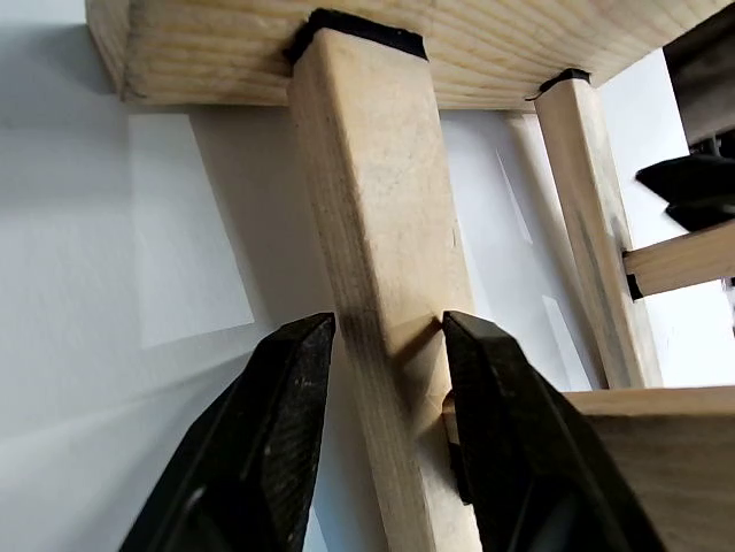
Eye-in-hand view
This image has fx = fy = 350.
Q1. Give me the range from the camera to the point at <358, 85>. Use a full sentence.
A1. The range from the camera to the point at <358, 85> is 8.7 cm.

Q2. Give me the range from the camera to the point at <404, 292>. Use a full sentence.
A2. The range from the camera to the point at <404, 292> is 9.3 cm.

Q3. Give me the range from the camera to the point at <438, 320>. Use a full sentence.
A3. The range from the camera to the point at <438, 320> is 9.9 cm.

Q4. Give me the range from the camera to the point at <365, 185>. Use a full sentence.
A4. The range from the camera to the point at <365, 185> is 8.7 cm.

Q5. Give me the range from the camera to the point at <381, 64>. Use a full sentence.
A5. The range from the camera to the point at <381, 64> is 9.2 cm.

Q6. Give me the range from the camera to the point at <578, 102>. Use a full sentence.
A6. The range from the camera to the point at <578, 102> is 19.2 cm.

